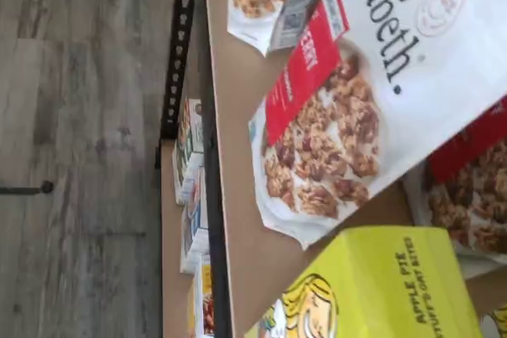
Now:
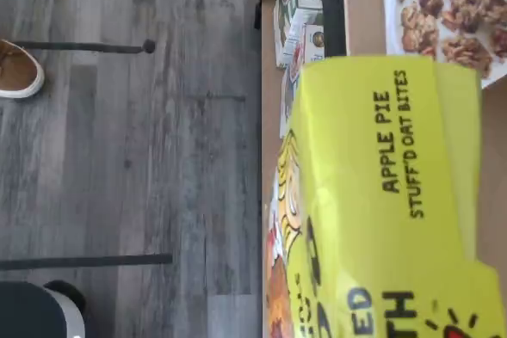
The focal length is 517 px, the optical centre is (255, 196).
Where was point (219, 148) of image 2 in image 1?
[119, 286]
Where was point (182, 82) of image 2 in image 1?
[80, 220]
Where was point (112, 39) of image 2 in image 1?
[8, 180]
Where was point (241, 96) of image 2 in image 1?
[141, 232]
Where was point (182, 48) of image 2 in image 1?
[81, 188]
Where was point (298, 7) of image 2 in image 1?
[193, 151]
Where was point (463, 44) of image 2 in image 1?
[314, 190]
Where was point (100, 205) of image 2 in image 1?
out of view
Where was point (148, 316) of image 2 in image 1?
out of view
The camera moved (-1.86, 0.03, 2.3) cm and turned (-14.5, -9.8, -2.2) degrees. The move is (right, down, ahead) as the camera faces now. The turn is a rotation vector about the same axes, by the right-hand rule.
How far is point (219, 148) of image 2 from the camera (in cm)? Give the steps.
Same point in image 1: (119, 286)
Lens distortion: small
Corrected for the turn = (119, 286) rotated by (14.5, 9.8, 2.2) degrees = (211, 150)
Disparity in x = 211 - 219 = -8 px, too small to triangulate
Estimated depth: about 109.0 cm
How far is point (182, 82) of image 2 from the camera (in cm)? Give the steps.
Same point in image 1: (80, 220)
Lens distortion: small
Corrected for the turn = (80, 220) rotated by (14.5, 9.8, 2.2) degrees = (174, 84)
Disparity in x = 174 - 182 = -8 px, too small to triangulate
Estimated depth: about 112.6 cm
